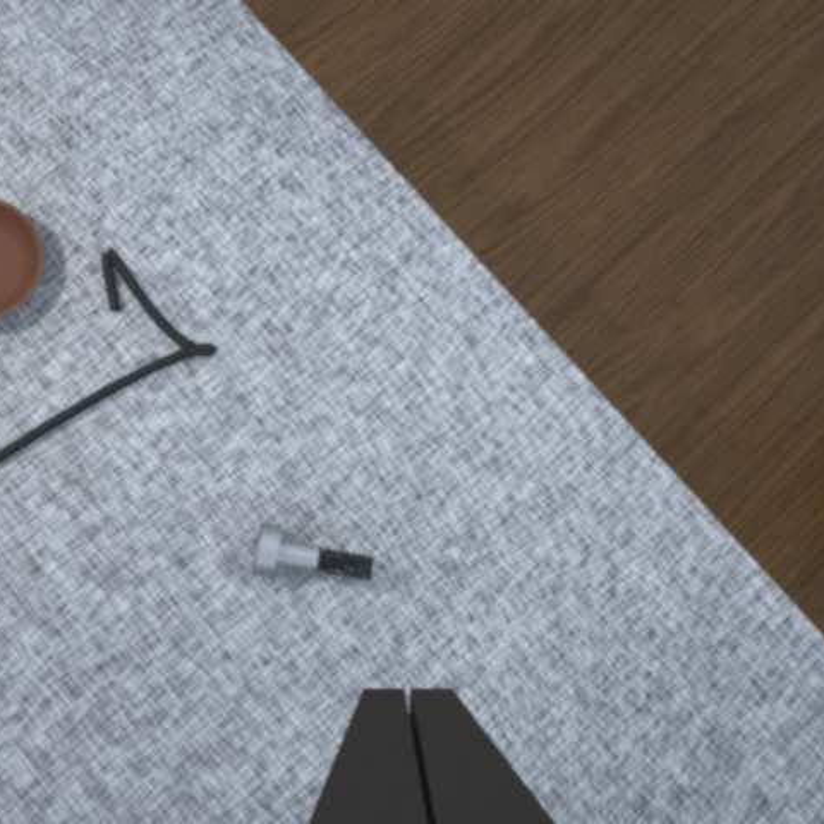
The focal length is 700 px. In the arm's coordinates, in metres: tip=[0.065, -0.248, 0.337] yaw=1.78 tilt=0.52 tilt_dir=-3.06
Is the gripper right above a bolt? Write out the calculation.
Bolt: pixel (306, 557)
Where the gripper would land: (314, 559)
Error right in the image ≈ -0.005 m
Error up in the image ≈ 0.002 m
Image right, in the arm's axes = (cos(yaw), sin(yaw)) = (cos(1.78), sin(1.78)) = (-0.208, 0.978)
Image up, in the arm's axes = (-sin(yaw), cos(yaw)) = (-0.978, -0.208)
Move = error right × image right + error up × image up = -0.005 × (-0.208, 0.978) + 0.002 × (-0.978, -0.208) = (-0.001, -0.005) m
New position = tip + move = (0.065, -0.248) + (-0.001, -0.005) = (0.064, -0.253) m
Distance to move = √((-0.001)² + (-0.005)²) = 0.005 m
Lined up (within 0.02 m)? 0.005 < 0.02, so yes
